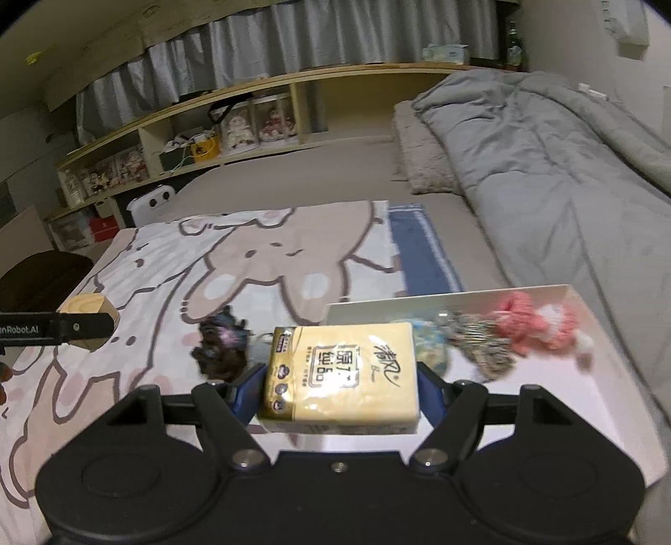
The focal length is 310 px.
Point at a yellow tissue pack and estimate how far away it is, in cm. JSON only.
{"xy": [334, 379], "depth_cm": 11.7}
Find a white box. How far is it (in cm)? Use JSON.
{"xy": [567, 383], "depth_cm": 26.6}
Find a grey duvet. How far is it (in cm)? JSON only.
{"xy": [565, 180], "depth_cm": 42.5}
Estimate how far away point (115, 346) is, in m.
0.392
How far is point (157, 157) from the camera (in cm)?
114.5
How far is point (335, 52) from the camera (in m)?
1.085
